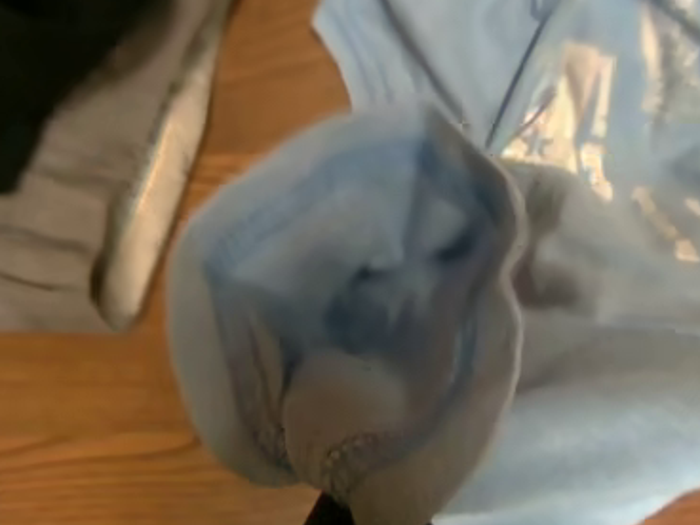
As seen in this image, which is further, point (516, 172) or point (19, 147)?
point (516, 172)

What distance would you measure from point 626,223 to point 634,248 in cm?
1.4

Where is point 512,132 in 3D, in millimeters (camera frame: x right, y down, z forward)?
(91, -72, 343)

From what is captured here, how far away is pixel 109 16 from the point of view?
273mm

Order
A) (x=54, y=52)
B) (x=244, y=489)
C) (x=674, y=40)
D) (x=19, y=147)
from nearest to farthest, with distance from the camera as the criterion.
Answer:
1. (x=54, y=52)
2. (x=19, y=147)
3. (x=674, y=40)
4. (x=244, y=489)

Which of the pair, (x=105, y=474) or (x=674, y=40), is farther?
(x=105, y=474)

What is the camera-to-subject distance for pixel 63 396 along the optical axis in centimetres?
37.6

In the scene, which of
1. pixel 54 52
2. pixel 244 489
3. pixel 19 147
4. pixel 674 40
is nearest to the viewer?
pixel 54 52

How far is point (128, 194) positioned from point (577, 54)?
9.94 inches

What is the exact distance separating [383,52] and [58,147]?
0.176m

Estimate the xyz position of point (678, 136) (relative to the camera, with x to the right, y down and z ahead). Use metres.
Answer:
(0.181, -0.069, 0.334)

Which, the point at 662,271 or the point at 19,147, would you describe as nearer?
the point at 19,147

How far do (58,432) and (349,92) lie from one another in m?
0.268

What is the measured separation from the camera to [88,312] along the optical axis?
0.950 feet

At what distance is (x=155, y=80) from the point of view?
0.296 metres

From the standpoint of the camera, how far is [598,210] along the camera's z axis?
0.338m

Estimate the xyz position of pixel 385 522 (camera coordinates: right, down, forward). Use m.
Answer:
(0.004, 0.031, 0.073)

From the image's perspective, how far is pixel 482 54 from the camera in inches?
13.49

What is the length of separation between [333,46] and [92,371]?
0.238 meters

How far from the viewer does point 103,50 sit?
28.2 cm

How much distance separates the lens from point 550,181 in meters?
0.340

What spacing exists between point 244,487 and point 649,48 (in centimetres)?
34.1

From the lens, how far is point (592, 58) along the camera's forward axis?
0.337m
